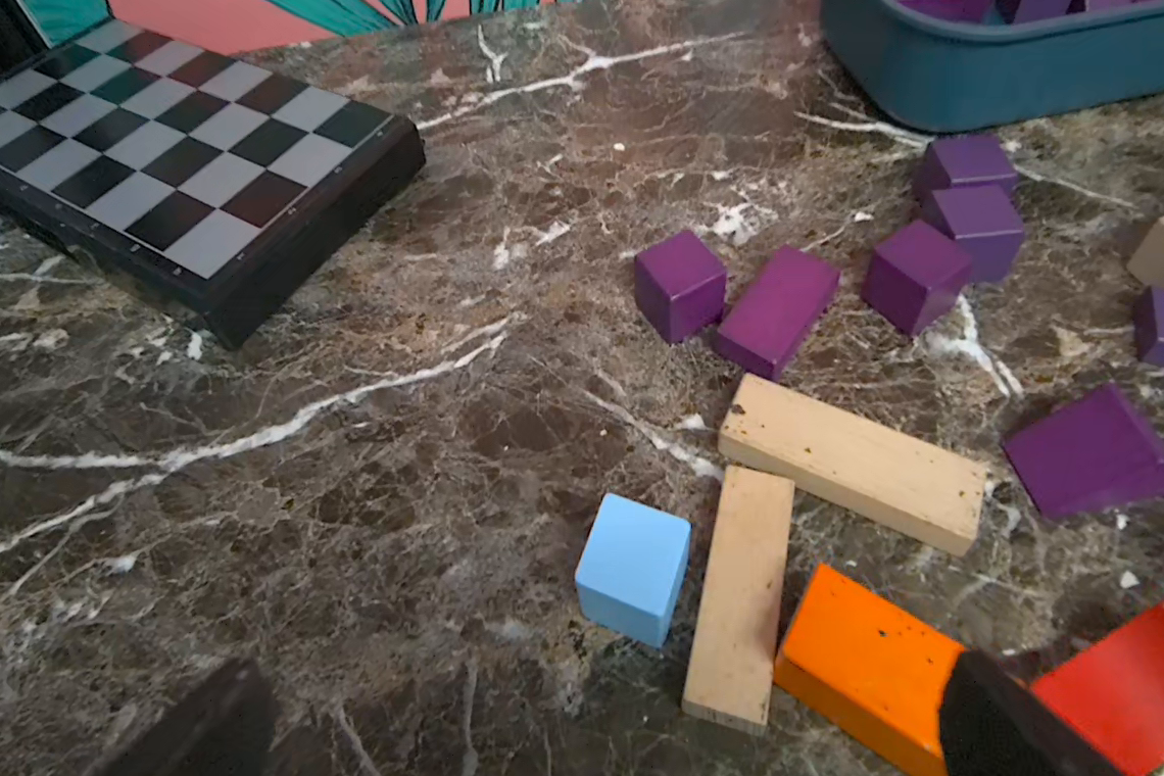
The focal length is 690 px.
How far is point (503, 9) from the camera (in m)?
0.54
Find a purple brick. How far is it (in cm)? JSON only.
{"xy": [765, 329], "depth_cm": 28.3}
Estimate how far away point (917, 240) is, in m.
0.29
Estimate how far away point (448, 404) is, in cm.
28.8
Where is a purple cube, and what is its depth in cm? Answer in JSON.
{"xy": [921, 270], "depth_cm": 27.7}
